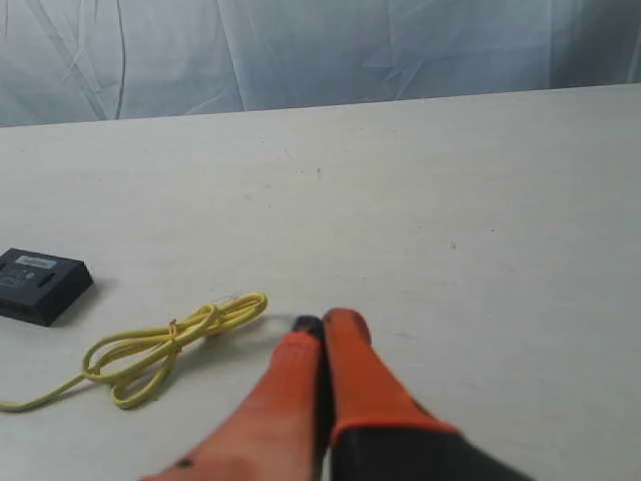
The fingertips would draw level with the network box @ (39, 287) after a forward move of 247 millimetres.
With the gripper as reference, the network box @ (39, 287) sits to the left.
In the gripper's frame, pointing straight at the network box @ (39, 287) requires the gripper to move down.
